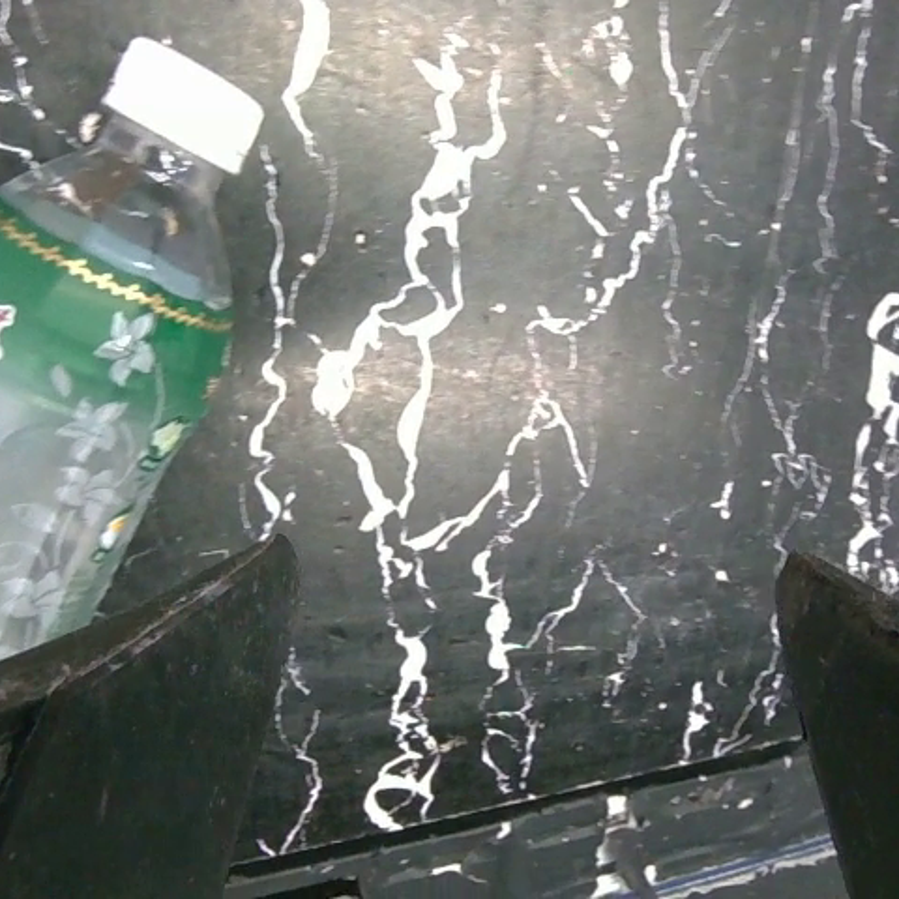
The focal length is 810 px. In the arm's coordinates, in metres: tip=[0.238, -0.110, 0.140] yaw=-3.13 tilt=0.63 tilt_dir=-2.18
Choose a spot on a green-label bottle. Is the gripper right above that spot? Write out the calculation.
Green-label bottle: pixel (8, 431)
Spot straight below the gripper: (389, 383)
Error right in the image ≈ -0.091 m
Error up in the image ≈ 0.018 m (measured in the arm's xy plane; from this camera angle, the point appears below the landing spot)
Image right, in the arm's axes = (cos(yaw), sin(yaw)) = (cos(-3.13), sin(-3.13)) = (-1.000, -0.012)
Image up, in the arm's axes = (-sin(yaw), cos(yaw)) = (0.012, -1.000)
Move = error right × image right + error up × image up = -0.091 × (-1.000, -0.012) + 0.018 × (0.012, -1.000) = (0.091, -0.017) m
Target = tip + move = (0.238, -0.110) + (0.091, -0.017) = (0.329, -0.127) m
Distance to move = √(0.091² + (-0.017)²) = 0.093 m
Lined up (within 0.02 m)? 0.093 ≥ 0.02, so no
